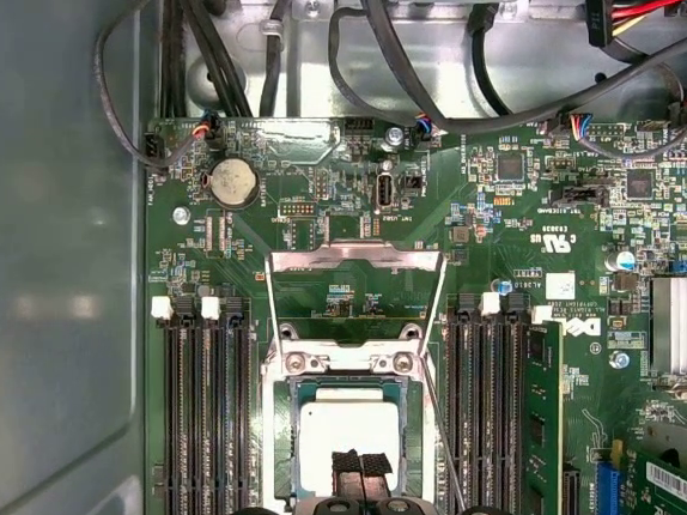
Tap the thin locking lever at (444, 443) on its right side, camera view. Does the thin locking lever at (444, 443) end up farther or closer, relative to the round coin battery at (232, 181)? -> Closer.
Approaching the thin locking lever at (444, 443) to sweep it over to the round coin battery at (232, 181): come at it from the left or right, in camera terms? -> Right.
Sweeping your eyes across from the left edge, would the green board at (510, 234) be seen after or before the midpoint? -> After.
